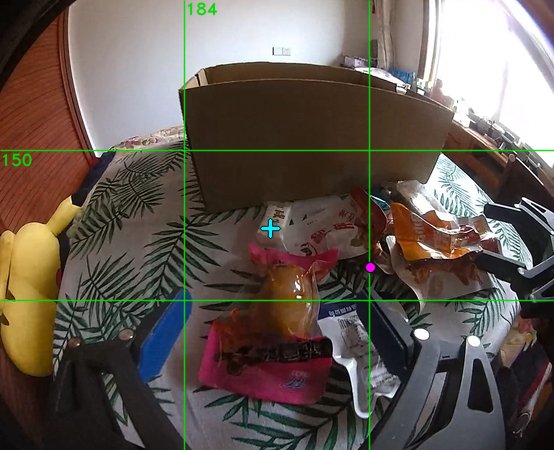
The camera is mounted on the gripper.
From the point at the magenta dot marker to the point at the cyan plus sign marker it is 9.1 cm.
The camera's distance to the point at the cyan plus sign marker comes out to 17.2 cm.
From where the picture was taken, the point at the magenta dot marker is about 16.5 cm away.
